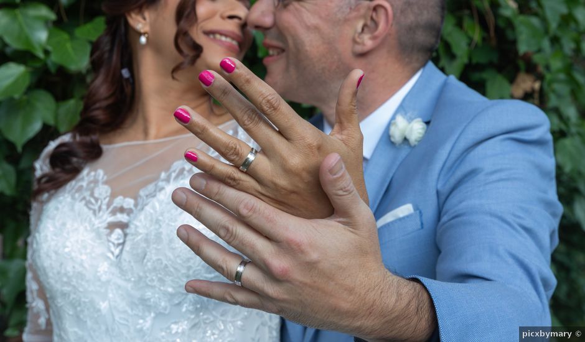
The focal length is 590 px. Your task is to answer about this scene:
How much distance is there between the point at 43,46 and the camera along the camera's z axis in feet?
7.82

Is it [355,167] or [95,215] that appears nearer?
[355,167]

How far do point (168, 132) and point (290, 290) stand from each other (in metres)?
1.35

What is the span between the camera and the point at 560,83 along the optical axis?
9.13 feet

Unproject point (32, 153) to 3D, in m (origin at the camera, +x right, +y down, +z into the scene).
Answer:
(-1.23, -0.08, 2.78)

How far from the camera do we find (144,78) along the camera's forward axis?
2490 mm

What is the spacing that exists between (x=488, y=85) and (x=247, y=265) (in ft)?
5.94

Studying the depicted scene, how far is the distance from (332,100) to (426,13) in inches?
20.4

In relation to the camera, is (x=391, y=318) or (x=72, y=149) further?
(x=72, y=149)

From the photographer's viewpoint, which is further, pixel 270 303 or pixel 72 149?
pixel 72 149

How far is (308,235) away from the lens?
116 cm

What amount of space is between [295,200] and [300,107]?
162cm

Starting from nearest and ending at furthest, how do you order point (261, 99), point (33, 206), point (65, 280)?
1. point (261, 99)
2. point (65, 280)
3. point (33, 206)

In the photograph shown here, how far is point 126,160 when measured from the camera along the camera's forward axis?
7.76 ft

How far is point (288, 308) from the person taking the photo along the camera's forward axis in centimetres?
121

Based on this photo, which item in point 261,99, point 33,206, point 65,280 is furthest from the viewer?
point 33,206

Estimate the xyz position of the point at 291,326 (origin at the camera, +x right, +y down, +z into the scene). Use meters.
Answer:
(0.00, 0.52, 1.98)

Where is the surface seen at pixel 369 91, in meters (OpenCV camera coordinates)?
(0.30, -0.31, 2.29)

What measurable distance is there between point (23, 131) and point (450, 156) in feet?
5.67

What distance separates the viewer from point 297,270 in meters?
1.16

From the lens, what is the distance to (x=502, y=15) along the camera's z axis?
2.67 meters

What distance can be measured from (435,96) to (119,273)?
4.25 feet

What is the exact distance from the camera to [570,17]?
2.82 meters
